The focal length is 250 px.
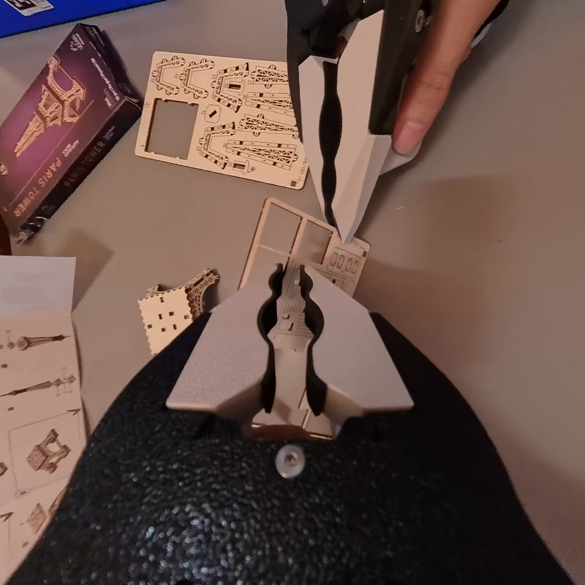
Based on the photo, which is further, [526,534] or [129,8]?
[129,8]

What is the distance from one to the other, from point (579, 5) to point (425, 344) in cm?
22.5

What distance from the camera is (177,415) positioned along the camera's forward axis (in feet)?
0.20

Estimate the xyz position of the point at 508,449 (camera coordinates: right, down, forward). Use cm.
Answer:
(14.8, 10.7, 16.8)

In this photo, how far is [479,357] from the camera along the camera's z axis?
0.17 meters

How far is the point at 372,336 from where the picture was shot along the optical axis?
0.281 feet

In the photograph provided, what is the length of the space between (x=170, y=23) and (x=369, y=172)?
0.24 meters

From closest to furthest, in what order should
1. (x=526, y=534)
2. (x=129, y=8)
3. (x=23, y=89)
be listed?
(x=526, y=534) < (x=129, y=8) < (x=23, y=89)

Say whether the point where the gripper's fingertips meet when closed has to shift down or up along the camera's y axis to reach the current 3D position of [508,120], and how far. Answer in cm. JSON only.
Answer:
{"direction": "up", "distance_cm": 9.7}

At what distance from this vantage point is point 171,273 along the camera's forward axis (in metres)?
0.23

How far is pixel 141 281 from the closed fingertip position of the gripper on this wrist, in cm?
16.9

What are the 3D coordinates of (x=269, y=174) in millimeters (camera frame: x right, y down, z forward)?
(-19, -95, 198)

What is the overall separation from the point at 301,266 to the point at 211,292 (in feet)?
0.37

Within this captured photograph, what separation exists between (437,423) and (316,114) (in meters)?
0.16

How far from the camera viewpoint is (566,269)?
6.11 inches

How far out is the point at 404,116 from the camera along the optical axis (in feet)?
0.42

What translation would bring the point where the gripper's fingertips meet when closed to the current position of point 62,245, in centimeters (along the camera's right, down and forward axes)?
(-24.3, -3.5, 10.7)

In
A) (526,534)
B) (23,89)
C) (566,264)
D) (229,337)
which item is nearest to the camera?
(526,534)

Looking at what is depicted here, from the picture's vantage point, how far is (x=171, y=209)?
225mm

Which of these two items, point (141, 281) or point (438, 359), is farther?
point (141, 281)

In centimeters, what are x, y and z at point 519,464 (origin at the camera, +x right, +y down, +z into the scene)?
(15.4, 11.7, 16.7)

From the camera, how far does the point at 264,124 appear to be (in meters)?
0.20

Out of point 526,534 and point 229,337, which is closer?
point 526,534

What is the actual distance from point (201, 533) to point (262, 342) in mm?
48

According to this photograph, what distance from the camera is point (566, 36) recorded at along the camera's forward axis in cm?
15.0

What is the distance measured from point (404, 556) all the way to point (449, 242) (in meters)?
0.18

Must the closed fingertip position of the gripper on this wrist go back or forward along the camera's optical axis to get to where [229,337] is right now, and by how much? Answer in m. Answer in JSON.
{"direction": "back", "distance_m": 0.067}
